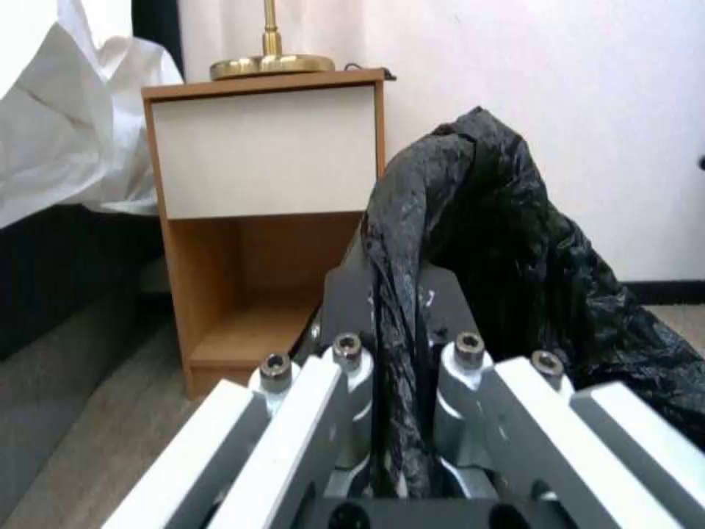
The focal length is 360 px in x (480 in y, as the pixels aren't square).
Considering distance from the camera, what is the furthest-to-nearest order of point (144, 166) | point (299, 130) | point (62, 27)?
point (144, 166), point (299, 130), point (62, 27)

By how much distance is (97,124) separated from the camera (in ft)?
1.450

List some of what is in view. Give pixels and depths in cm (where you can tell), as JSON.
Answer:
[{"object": "trash bin", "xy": [514, 243]}, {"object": "nightstand", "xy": [264, 206], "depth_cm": 59.7}]

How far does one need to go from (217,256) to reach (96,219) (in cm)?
24.8

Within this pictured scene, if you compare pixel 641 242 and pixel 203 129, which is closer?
pixel 203 129

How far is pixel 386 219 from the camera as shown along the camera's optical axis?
12.5 centimetres

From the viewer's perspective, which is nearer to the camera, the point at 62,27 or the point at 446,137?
the point at 446,137

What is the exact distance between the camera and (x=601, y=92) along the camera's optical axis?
787 mm

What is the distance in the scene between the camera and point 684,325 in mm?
817

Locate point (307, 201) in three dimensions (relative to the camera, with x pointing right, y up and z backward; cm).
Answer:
(-6.9, 7.6, -58.6)

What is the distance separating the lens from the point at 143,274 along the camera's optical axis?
978mm

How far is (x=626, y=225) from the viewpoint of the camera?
84.8cm

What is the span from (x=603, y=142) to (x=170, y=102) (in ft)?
2.957

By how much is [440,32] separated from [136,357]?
0.890m

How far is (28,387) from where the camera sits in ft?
1.743

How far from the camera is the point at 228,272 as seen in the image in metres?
0.845

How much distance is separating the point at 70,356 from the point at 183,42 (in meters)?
0.564

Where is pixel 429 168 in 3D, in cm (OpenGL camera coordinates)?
(3.1, 2.8, -14.0)
